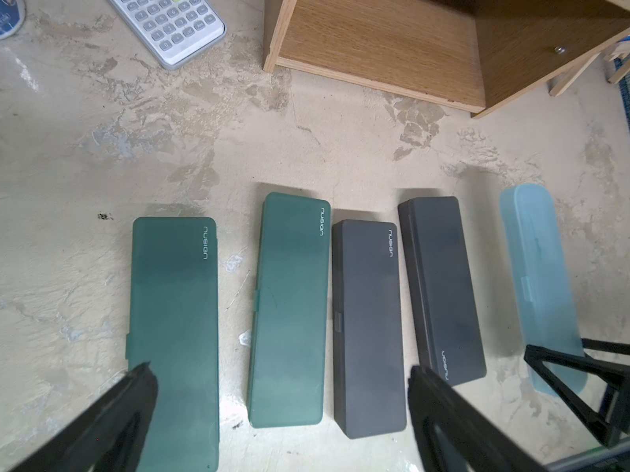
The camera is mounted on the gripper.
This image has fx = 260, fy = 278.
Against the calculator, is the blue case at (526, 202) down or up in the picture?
down
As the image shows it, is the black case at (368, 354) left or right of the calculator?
right
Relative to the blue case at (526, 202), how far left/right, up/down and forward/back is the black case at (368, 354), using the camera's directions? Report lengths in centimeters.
18.9 left, 14.3 down and 3.8 back
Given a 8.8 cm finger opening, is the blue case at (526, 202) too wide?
Nope.
